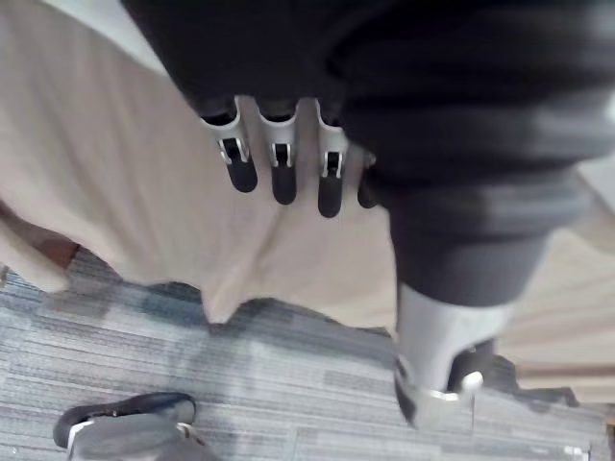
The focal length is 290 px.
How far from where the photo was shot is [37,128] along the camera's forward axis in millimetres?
143

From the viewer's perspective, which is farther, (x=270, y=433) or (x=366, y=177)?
(x=270, y=433)

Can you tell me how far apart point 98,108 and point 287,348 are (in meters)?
0.56

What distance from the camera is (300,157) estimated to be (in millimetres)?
141

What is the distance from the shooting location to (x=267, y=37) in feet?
0.19

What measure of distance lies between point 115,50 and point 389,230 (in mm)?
141

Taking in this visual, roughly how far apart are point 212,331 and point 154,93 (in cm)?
50.1

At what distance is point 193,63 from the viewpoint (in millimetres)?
69

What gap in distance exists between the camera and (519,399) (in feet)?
2.88

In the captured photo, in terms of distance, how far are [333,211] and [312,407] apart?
0.58 m

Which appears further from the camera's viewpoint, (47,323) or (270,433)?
(270,433)

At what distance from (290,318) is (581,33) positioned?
62.9 centimetres

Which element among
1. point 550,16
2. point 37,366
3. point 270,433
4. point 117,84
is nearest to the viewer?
point 550,16

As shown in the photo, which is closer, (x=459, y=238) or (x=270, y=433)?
(x=459, y=238)

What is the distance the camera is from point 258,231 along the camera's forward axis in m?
0.20

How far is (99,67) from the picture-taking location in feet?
0.42

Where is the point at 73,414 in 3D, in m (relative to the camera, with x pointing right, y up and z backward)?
(-0.371, -0.269, -0.432)

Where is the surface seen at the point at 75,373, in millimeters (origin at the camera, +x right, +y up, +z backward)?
(-381, -214, -450)

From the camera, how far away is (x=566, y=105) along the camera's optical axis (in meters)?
0.04

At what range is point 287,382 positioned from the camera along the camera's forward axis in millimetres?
594

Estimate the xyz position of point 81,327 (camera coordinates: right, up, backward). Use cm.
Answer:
(-38.4, -14.7, -46.6)

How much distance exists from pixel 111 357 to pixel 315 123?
545 millimetres

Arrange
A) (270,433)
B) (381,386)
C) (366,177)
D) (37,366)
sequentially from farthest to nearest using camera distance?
(381,386) → (270,433) → (37,366) → (366,177)
